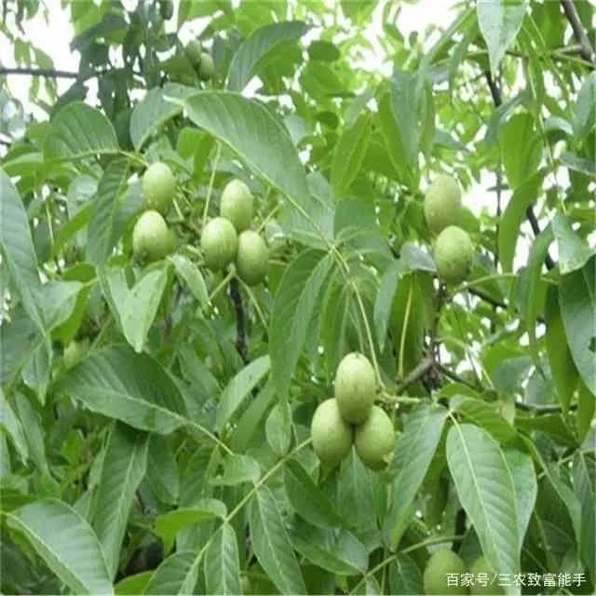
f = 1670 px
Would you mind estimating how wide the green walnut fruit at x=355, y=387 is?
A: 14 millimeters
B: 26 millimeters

B

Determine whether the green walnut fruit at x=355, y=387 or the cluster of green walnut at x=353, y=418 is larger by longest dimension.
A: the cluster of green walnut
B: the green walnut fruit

A

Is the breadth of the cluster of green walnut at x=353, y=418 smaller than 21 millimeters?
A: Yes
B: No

B

